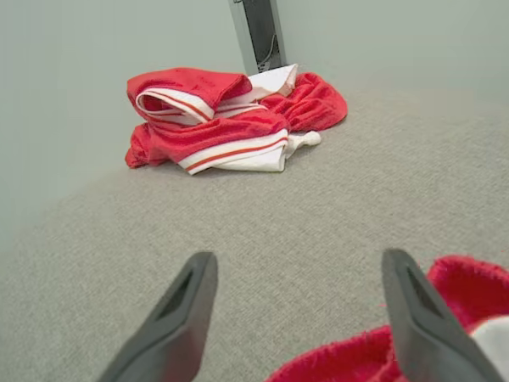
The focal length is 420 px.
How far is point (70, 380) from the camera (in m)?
0.25
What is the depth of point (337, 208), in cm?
29.6
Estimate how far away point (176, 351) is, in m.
0.08
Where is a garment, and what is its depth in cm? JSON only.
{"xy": [229, 120], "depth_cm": 37.1}
